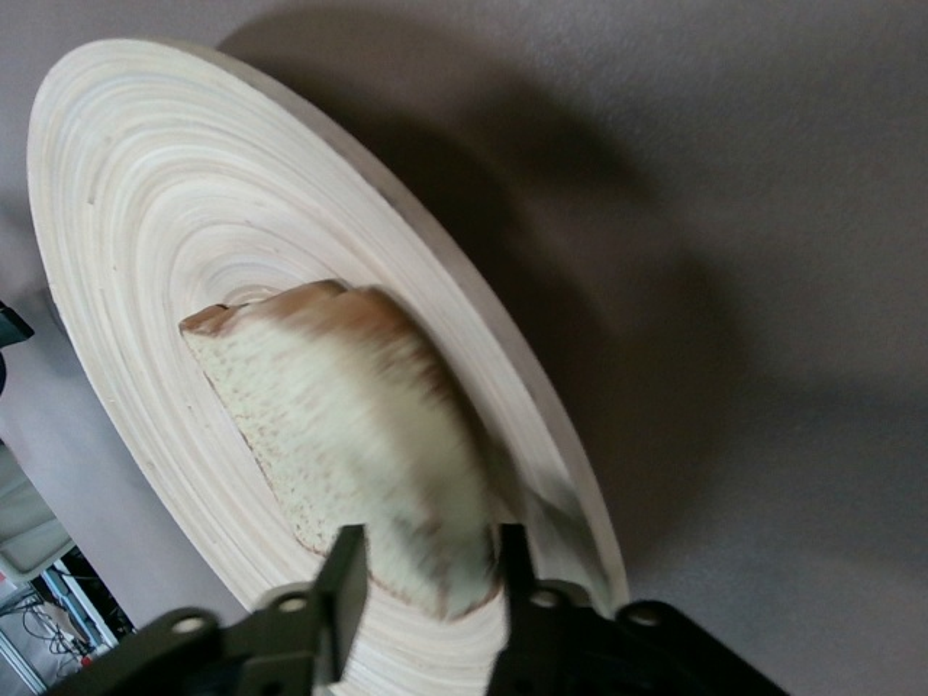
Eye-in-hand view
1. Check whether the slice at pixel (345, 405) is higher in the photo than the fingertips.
Yes.
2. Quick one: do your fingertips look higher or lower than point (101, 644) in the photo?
Higher.
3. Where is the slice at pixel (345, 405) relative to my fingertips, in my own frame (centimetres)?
Left: 2.0 cm, up: 4.8 cm, back: 1.6 cm.
